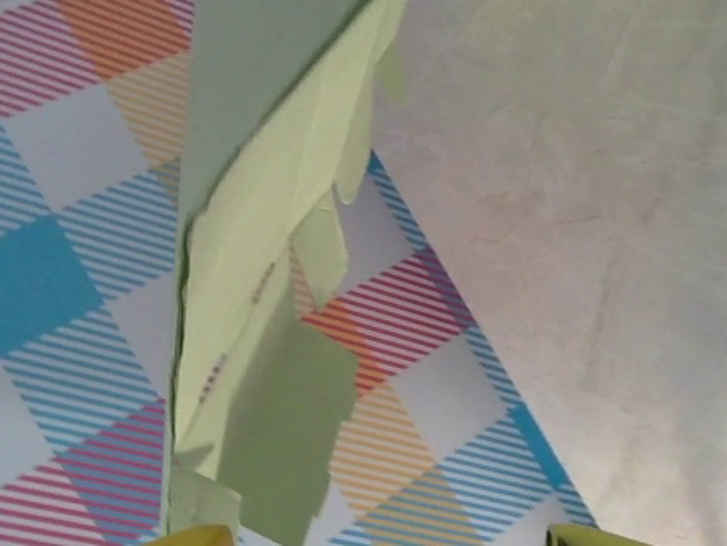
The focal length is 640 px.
Operator: Between point (665,455) and point (423,375), how much farther out is the latter? [cm] A rough figure will do. Spell it out.
Robot: eighteen centimetres
Operator: what depth is point (110,131) at
[cm] A rough figure will do. Spell it out.
Robot: fifty-six centimetres
Operator: Does the camera see point (355,344) at a greater distance than point (608,491)?
Robot: yes
Operator: Which is nearest the camera out of point (556,332) and point (175,15)?
Robot: point (556,332)
Operator: Distance, point (608,491) to point (110,131)? [cm] A rough figure will do. Spell it out.
Robot: fifty-one centimetres
